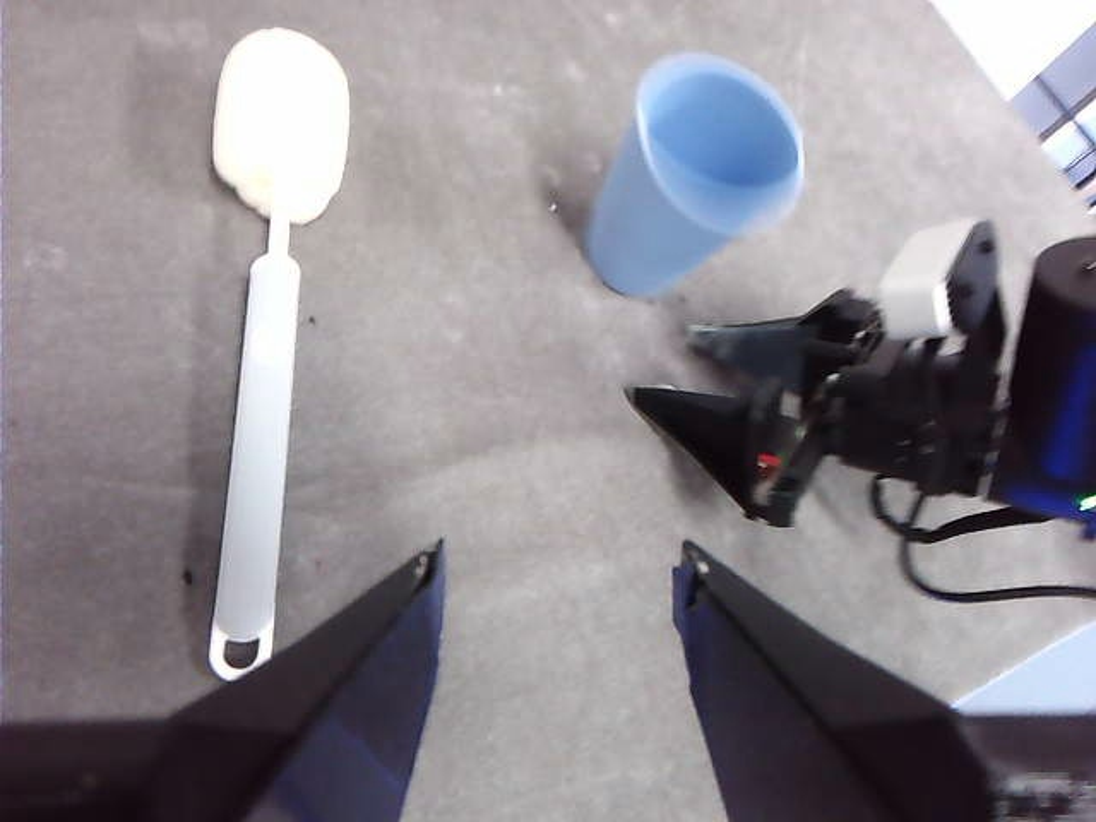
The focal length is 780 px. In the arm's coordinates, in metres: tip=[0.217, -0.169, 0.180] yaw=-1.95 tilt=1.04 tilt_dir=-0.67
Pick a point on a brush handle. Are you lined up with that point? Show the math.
Brush handle: at (249, 540)
Spot straight below the gripper: (339, 766)
Error right in the image ~ -0.044 m
Error up in the image ~ 0.067 m
Image right, in the arm's axes = (cos(yaw), sin(yaw)) = (cos(-1.95), sin(-1.95)) = (-0.370, -0.929)
Image up, in the arm's axes = (-sin(yaw), cos(yaw)) = (0.929, -0.370)
Move = error right * image right + error up * image up = -0.044 * (-0.370, -0.929) + 0.067 * (0.929, -0.370) = (0.079, 0.016) m
Target = tip + move = (0.217, -0.169) + (0.079, 0.016) = (0.296, -0.153) m
Distance to move = sqrt(0.079**2 + 0.016**2) = 0.081 m
Lined up (within 0.02 m)? 0.081 >= 0.02, so no
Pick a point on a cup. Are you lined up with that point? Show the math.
Cup: at (706, 172)
Spot straight below the gripper: (339, 766)
Error right in the image ~ 0.123 m
Error up in the image ~ 0.273 m
Image right, in the arm's axes = (cos(yaw), sin(yaw)) = (cos(-1.95), sin(-1.95)) = (-0.370, -0.929)
Image up, in the arm's axes = (-sin(yaw), cos(yaw)) = (0.929, -0.370)
Move = error right * image right + error up * image up = 0.123 * (-0.370, -0.929) + 0.273 * (0.929, -0.370) = (0.208, -0.215) m
Target = tip + move = (0.217, -0.169) + (0.208, -0.215) = (0.425, -0.384) m
Distance to move = sqrt(0.208**2 + (-0.215)**2) = 0.299 m
Lined up (within 0.02 m)? 0.299 >= 0.02, so no
